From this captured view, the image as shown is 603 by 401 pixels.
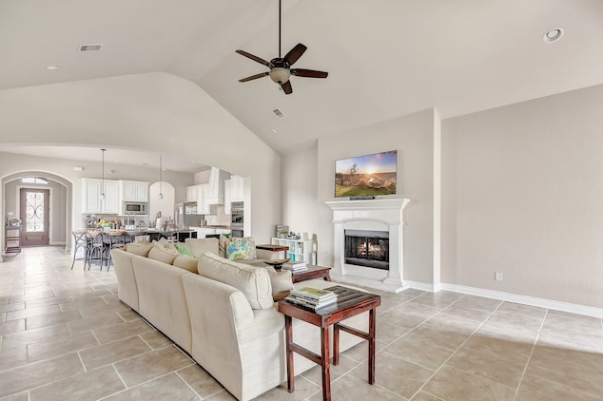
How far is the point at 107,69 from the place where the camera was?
15.2ft

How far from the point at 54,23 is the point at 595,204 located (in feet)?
21.1

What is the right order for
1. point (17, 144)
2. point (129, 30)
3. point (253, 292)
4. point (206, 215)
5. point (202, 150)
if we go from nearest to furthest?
point (253, 292), point (129, 30), point (17, 144), point (202, 150), point (206, 215)

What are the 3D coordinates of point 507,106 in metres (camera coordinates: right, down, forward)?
(3.17, -1.45, 4.58)

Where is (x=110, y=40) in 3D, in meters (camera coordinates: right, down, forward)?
(-2.22, -1.86, 3.45)

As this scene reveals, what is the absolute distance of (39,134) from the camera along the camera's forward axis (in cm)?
487

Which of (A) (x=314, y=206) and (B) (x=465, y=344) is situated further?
(A) (x=314, y=206)

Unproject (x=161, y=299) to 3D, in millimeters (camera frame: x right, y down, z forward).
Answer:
(-1480, 1047, 3126)

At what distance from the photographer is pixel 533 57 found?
372cm

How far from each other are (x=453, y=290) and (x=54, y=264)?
9287mm

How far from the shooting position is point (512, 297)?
4.48 m

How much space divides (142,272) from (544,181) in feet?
18.0

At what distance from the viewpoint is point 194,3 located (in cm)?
337

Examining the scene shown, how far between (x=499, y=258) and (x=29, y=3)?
620cm

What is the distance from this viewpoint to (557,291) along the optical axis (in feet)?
13.5

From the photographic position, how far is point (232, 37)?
460 centimetres

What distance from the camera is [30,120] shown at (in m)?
4.78

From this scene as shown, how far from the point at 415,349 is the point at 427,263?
7.80 feet

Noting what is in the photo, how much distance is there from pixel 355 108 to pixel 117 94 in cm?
444

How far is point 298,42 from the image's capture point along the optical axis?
4.51 m

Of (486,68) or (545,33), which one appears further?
(486,68)

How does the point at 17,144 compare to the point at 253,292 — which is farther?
the point at 17,144

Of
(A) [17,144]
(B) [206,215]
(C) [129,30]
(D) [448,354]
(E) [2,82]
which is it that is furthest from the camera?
(B) [206,215]
